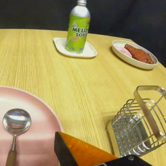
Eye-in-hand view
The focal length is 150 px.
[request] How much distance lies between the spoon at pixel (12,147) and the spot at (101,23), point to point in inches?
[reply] 31.2
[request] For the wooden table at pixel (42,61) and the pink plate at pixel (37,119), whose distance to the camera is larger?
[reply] wooden table
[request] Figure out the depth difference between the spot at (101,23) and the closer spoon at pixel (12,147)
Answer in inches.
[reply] 23.6
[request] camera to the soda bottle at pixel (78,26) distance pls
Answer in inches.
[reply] 15.9
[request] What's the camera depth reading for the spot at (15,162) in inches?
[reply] 6.1
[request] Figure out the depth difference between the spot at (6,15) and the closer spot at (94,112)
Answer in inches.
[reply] 11.7
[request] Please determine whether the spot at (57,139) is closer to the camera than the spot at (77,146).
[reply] No
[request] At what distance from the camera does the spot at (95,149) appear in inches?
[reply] 4.6
